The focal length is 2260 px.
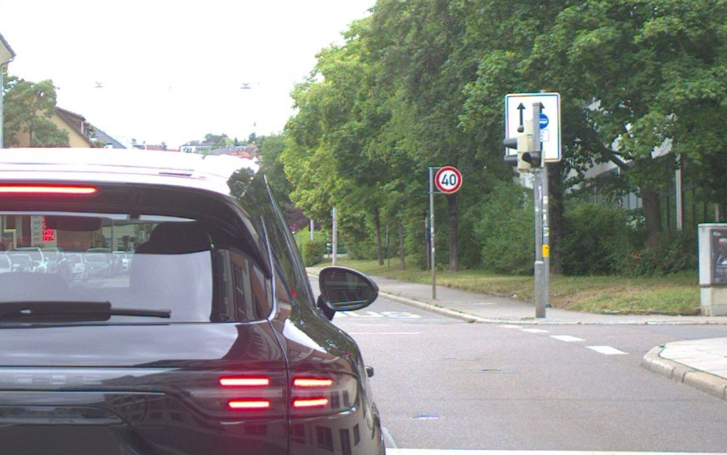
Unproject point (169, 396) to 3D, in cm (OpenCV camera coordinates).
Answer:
(-46, 40, 533)

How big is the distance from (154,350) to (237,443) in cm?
30

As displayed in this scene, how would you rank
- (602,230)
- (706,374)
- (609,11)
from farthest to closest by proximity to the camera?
(602,230)
(609,11)
(706,374)

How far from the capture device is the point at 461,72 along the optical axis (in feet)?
183

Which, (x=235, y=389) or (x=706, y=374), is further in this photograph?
(x=706, y=374)

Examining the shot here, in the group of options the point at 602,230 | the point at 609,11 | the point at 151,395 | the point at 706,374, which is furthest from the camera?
the point at 602,230

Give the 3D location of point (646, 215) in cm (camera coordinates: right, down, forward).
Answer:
(781, -33, 6289)

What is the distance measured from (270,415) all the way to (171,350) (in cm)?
33

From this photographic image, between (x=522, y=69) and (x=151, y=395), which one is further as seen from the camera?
(x=522, y=69)

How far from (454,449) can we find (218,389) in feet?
30.2

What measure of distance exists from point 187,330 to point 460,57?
51.5 metres

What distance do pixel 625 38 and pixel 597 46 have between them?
2.02 ft

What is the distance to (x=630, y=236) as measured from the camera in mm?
61215

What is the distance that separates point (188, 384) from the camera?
5.29 meters

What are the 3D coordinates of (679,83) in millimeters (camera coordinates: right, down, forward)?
(6490, -2933, 46861)

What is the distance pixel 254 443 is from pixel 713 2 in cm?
3622

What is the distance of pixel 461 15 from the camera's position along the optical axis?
177 feet

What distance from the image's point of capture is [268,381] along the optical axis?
5.39m

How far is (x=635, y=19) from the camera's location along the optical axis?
150ft

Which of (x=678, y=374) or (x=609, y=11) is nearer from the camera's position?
(x=678, y=374)

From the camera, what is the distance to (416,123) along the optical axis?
204 feet

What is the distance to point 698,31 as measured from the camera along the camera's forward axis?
40.5 metres

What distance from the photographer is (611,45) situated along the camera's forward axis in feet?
135
